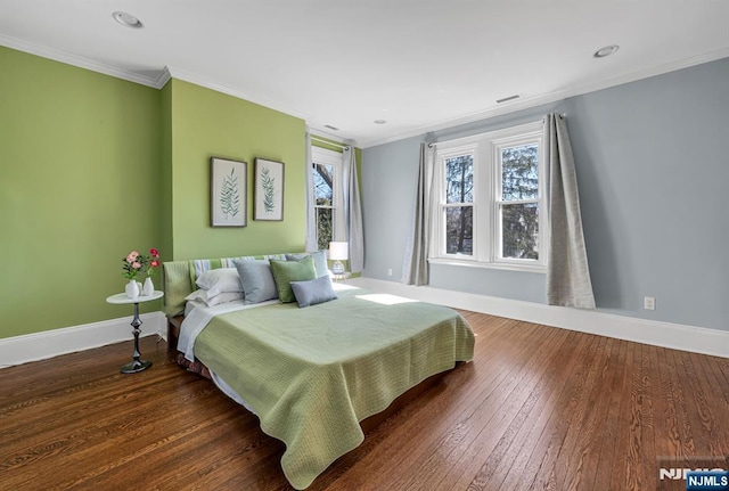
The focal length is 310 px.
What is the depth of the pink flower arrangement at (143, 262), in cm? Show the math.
Edge pixels: (122, 263), (160, 263)
Physical size ≈ 32.6 cm
Size in the image = 160 - 122 = 38 px
Depth = focal length · physical size / size in the image = 310 · 32.6 / 38 = 265.9 cm
